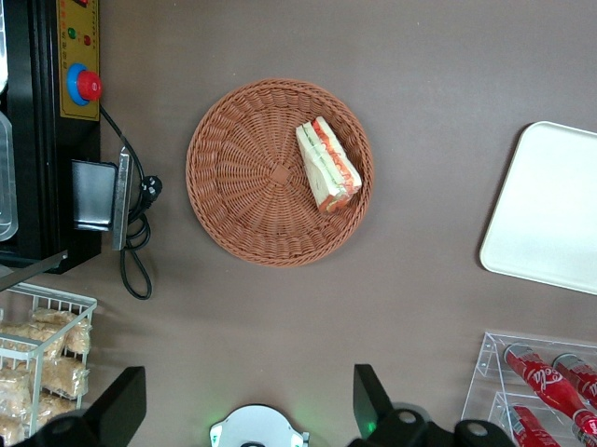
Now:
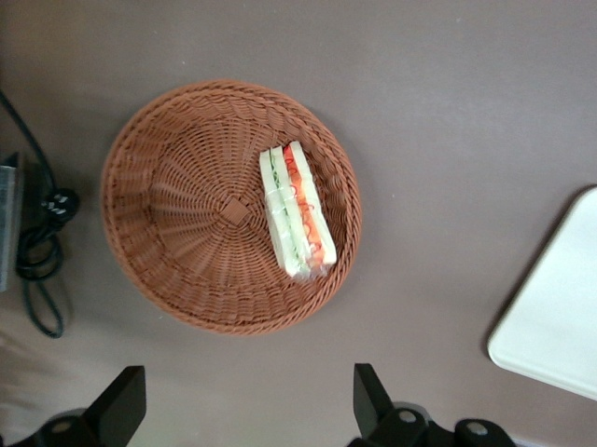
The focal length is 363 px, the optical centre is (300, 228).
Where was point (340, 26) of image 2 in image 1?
[339, 37]
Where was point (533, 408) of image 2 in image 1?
[523, 305]
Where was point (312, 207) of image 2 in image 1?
[339, 154]
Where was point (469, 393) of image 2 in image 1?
[473, 300]
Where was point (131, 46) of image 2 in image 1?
[197, 67]
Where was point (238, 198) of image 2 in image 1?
[282, 163]
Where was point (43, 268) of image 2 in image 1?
[137, 239]
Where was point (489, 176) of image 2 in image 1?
[457, 126]
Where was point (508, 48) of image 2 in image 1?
[454, 37]
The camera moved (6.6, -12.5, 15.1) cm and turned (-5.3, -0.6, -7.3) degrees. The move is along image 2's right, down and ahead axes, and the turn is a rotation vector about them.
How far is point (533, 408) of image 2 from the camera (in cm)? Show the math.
In image 1: (523, 305)
Lens distortion: small
Without the rotation = (523, 305) rotated by (5.3, 0.6, 7.3) degrees = (515, 298)
Disparity in y = 298 − 408 = -110 px
Pixels from centre = 298 − 228 = 70 px
Depth = (focal length × move down − pixels from centre × move ahead) ÷ disparity = (363 × (-12.5) − 70 × 15.1) ÷ (-110) = (-4537.5 − 1057) ÷ (-110) = -5594.5 ÷ (-110) = 50.9 cm
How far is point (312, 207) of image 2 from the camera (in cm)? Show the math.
In image 1: (339, 154)
Lens distortion: small
Without the rotation = (339, 154) rotated by (5.3, 0.6, 7.3) degrees = (355, 124)
Disparity in y = 124 − 207 = -83 px
Pixels from centre = 124 − 228 = -104 px
Depth = (focal length × move down − pixels from centre × move ahead) ÷ disparity = (363 × (-12.5) − (-104) × 15.1) ÷ (-83) = (-4537.5 − (-1570.4)) ÷ (-83) = -2967.1 ÷ (-83) = 35.7 cm
